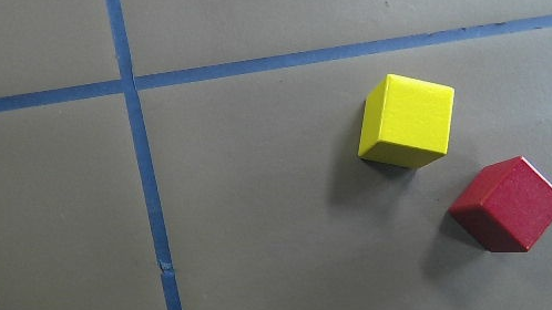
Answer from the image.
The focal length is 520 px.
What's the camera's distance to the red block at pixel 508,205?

It's 355 mm away.

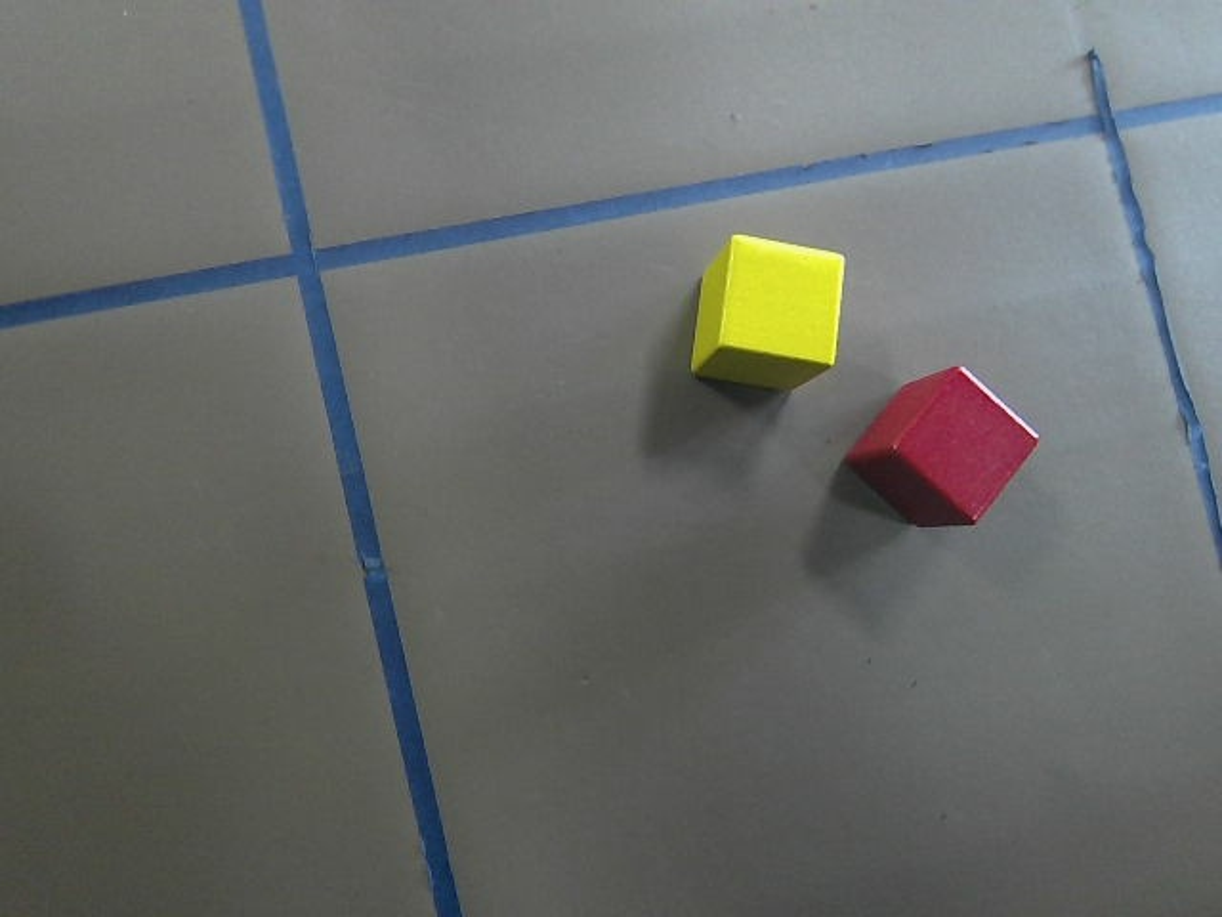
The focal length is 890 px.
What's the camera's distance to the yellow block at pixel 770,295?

It's 363 mm away.

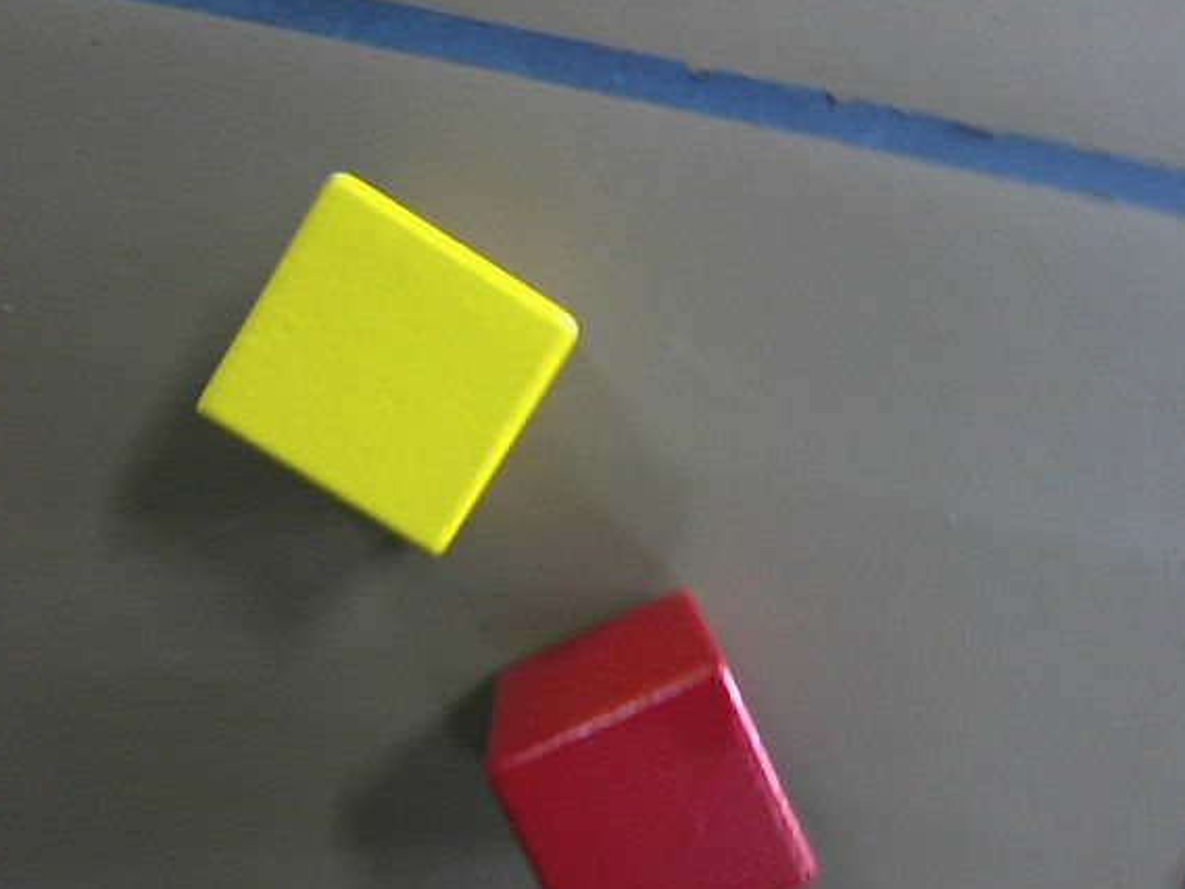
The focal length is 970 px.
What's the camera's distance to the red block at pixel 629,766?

It's 180 mm away.

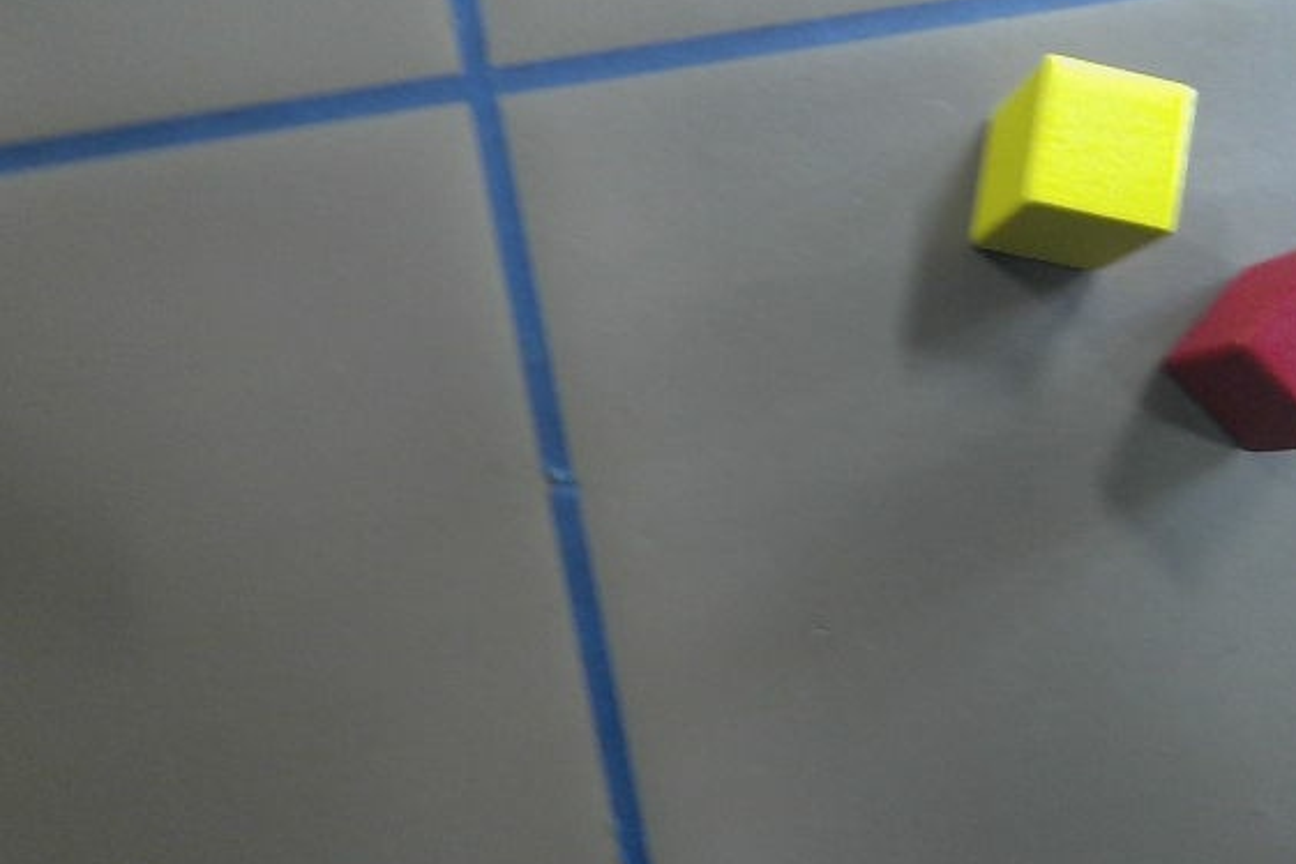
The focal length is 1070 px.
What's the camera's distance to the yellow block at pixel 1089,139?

It's 333 mm away.

